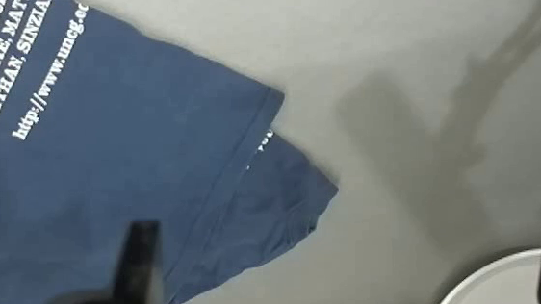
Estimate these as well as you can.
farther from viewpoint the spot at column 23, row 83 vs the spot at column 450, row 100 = The spot at column 450, row 100
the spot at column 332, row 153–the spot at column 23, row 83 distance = 28.9cm
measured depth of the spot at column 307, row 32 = 61.3cm
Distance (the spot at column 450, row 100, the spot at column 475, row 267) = 21.1cm
